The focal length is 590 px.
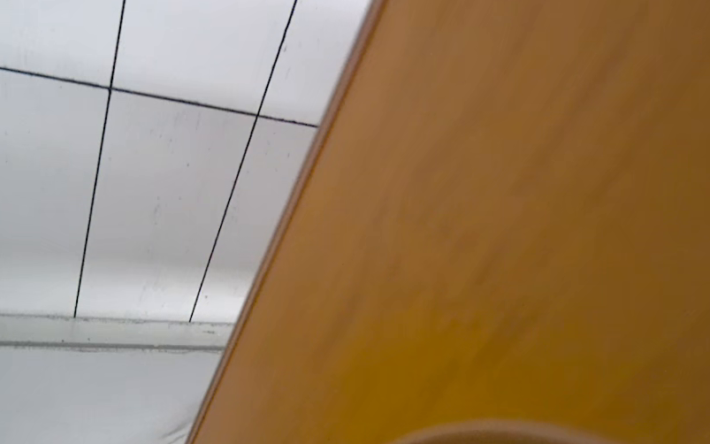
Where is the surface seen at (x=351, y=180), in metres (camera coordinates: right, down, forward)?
(-0.001, -0.005, 0.083)

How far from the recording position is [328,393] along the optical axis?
0.080 meters

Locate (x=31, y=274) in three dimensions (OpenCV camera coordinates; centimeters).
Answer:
(-18.5, 2.7, 31.1)

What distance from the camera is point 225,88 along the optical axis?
11.81 inches

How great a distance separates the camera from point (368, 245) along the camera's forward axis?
7.8 cm

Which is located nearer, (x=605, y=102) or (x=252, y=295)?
(x=605, y=102)

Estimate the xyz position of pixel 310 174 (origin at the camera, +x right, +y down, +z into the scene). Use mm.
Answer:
(-7, -6, 90)

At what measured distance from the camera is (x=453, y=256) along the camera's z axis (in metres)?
0.068

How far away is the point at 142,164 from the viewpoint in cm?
30.4

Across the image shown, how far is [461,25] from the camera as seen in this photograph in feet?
0.235

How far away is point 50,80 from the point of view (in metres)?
0.258

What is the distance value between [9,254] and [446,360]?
0.306m

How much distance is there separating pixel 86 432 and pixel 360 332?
25.8 centimetres

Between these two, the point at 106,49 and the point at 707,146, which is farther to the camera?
the point at 106,49

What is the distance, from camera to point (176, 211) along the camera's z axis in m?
0.329

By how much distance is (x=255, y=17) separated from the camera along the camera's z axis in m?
0.286

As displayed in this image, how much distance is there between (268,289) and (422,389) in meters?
0.036

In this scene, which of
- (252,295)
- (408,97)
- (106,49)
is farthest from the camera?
(106,49)

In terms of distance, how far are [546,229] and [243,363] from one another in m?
0.056

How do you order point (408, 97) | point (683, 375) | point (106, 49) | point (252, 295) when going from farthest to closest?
1. point (106, 49)
2. point (252, 295)
3. point (408, 97)
4. point (683, 375)

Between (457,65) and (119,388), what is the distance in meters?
0.290

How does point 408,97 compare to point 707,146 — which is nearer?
point 707,146
